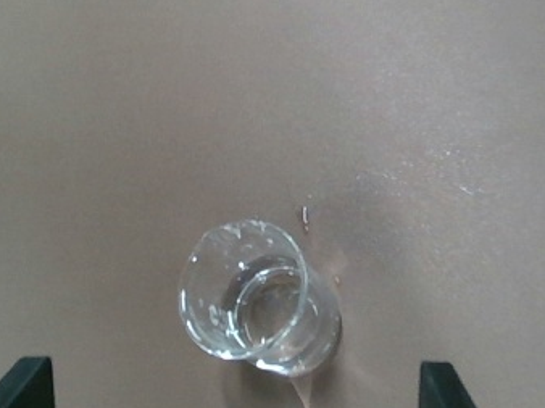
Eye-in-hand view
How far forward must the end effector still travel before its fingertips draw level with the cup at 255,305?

Roughly 0.107 m

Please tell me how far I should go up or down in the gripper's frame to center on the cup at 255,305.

0.021 m down

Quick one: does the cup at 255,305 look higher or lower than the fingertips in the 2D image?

Higher

